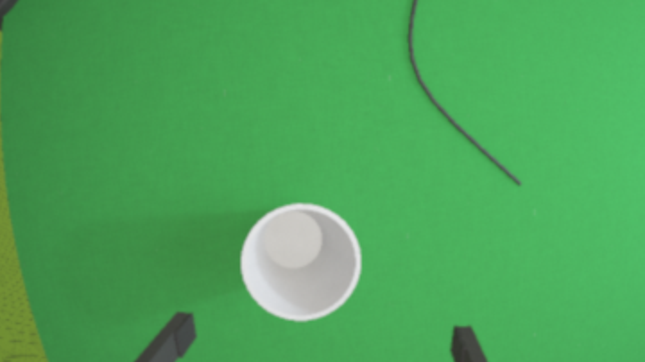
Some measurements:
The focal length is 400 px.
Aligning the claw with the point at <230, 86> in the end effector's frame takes 11 centimeters to the left and 11 centimeters up.
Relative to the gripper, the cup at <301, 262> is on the left.
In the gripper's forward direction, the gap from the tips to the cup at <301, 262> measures 23 centimeters.
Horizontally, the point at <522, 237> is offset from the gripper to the right.
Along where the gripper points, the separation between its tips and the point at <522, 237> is 29 centimeters.
